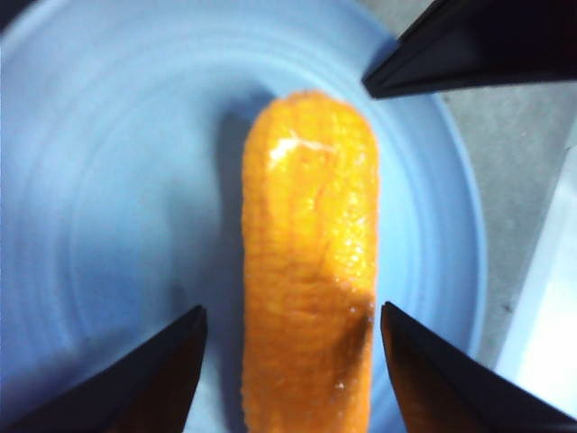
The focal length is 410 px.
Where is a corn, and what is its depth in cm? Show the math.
Pixel: (311, 271)
Endpoints: (244, 262), (376, 262)
Apparent span = 376 - 244 = 132 px
Physical span ≈ 4.3 cm
Depth = focal length × physical span / apparent span = 410 × 4.3 / 132 = 13.4 cm
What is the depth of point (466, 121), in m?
0.325
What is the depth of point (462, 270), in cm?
26.2
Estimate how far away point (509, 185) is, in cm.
33.5
